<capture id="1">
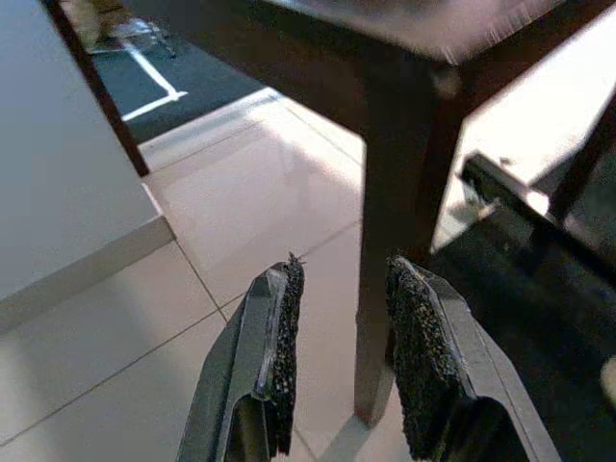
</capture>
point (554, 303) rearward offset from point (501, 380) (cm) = 82.7
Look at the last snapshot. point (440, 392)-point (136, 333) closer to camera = point (440, 392)
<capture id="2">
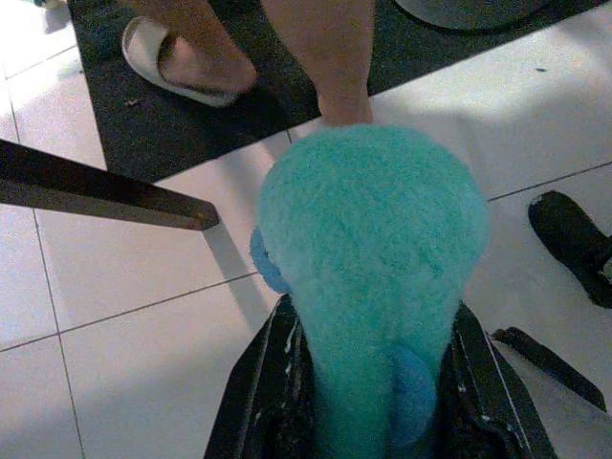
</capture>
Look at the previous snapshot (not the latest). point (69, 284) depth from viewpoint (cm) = 90.5
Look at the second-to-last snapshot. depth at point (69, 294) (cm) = 91.4
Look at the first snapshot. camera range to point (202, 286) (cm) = 104.9
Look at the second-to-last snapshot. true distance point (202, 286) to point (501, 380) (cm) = 104.0
